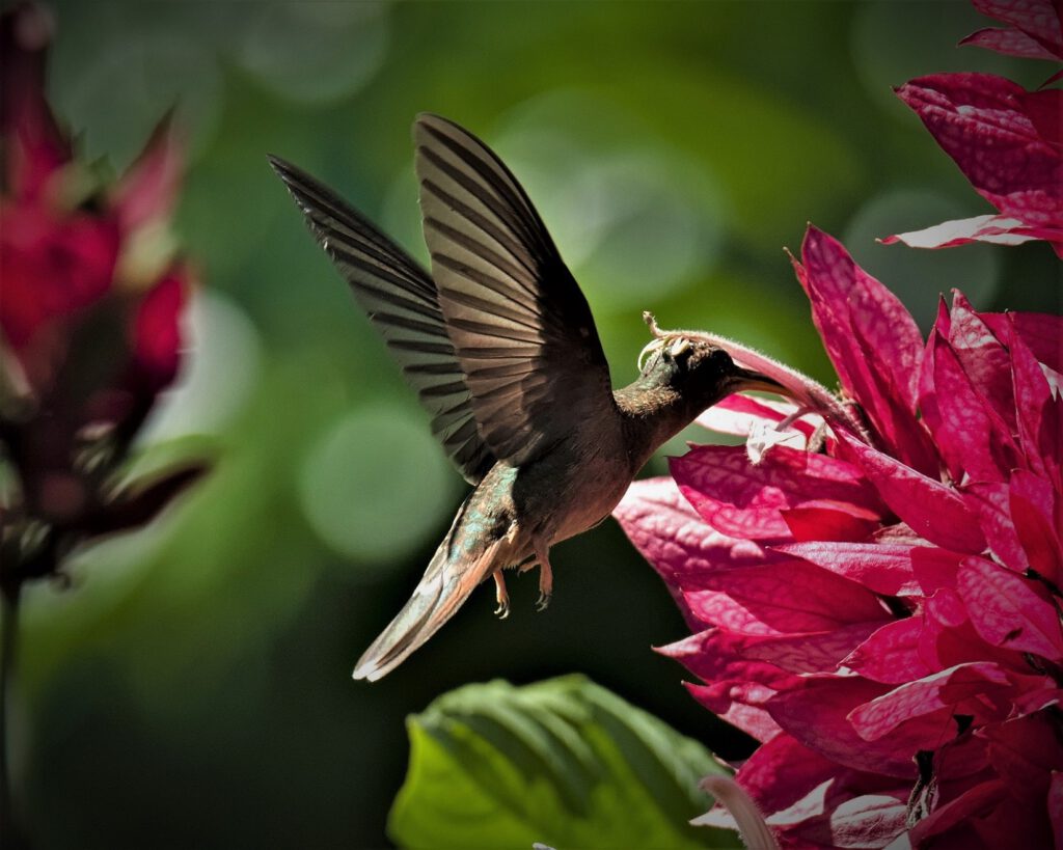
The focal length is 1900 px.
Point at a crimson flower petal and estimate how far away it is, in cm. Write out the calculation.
Position in the image: (867, 343)
Edge pixels: (809, 225), (928, 470)
Span in pixels = sqrt((928 - 809)^2 + (470 - 225)^2) = 272 px
Actual span ≈ 4.0 cm
Distance = focal length * actual span / span in pixels = 1900 * 4.0 / 272 = 27.9 cm
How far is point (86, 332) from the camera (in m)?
0.372
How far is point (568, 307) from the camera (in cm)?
30.9
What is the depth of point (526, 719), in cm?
36.9
